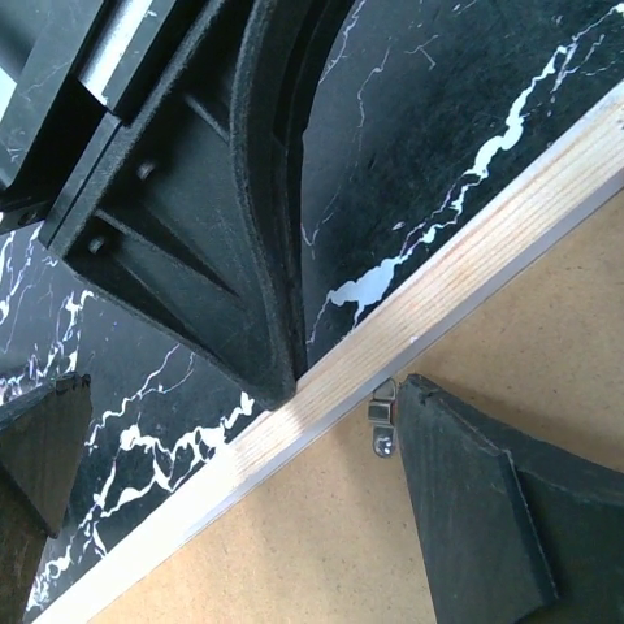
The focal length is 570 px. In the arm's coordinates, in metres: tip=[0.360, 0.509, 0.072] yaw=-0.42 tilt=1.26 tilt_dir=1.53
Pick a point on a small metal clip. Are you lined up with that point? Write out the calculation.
Small metal clip: pixel (382, 419)
Going straight down, the gripper lands at: (332, 391)
Gap right in the image ~ 0.018 m
Gap up in the image ~ -0.009 m
Image right, in the arm's axes = (cos(yaw), sin(yaw)) = (cos(-0.42), sin(-0.42)) = (0.913, -0.408)
Image up, in the arm's axes = (-sin(yaw), cos(yaw)) = (0.408, 0.913)
Move = gap right * image right + gap up * image up = 0.018 * (0.913, -0.408) + (-0.009) * (0.408, 0.913) = (0.013, -0.016) m
Target = tip + move = (0.360, 0.509) + (0.013, -0.016) = (0.373, 0.493) m
Length of the move = sqrt(0.013**2 + (-0.016)**2) = 0.021 m
Lined up (within 0.02 m)? 0.021 >= 0.02, so no
